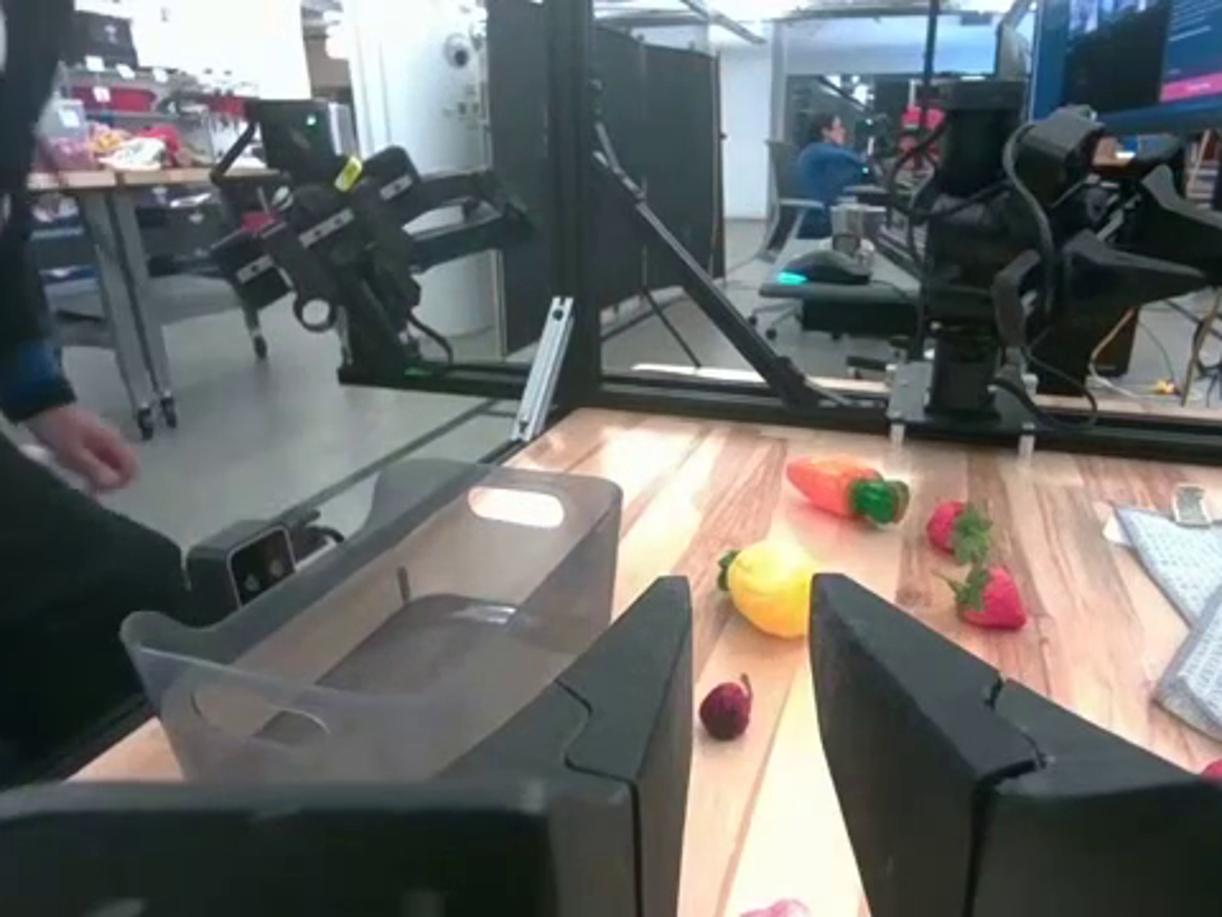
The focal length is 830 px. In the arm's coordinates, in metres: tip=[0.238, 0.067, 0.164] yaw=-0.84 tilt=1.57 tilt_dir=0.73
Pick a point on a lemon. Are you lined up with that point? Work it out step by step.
Lemon: at (770, 587)
Where the gripper would land, going straight down: below the picture
Offset right in the picture ~ 0.046 m
Offset up in the picture ~ 0.272 m
Picture right, in the arm's axes = (cos(yaw), sin(yaw)) = (cos(-0.84), sin(-0.84)) = (0.667, -0.745)
Picture up, in the arm's axes = (-sin(yaw), cos(yaw)) = (0.745, 0.667)
Move = offset right * picture right + offset up * picture up = 0.046 * (0.667, -0.745) + 0.272 * (0.745, 0.667) = (0.233, 0.147) m
Target = tip + move = (0.238, 0.067) + (0.233, 0.147) = (0.471, 0.214) m
Length of the move = sqrt(0.233**2 + 0.147**2) = 0.275 m
Lined up (within 0.02 m)? 0.275 >= 0.02, so no
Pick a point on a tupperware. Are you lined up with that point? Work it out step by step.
Tupperware: at (403, 640)
Where the gripper would land, going straight down: below the picture
Offset right in the picture ~ -0.142 m
Offset up in the picture ~ 0.279 m
Picture right, in the arm's axes = (cos(yaw), sin(yaw)) = (cos(-0.84), sin(-0.84)) = (0.667, -0.745)
Picture up, in the arm's axes = (-sin(yaw), cos(yaw)) = (0.745, 0.667)
Move = offset right * picture right + offset up * picture up = -0.142 * (0.667, -0.745) + 0.279 * (0.745, 0.667) = (0.113, 0.292) m
Target = tip + move = (0.238, 0.067) + (0.113, 0.292) = (0.351, 0.359) m
Length of the move = sqrt(0.113**2 + 0.292**2) = 0.313 m
Lined up (within 0.02 m)? 0.313 >= 0.02, so no
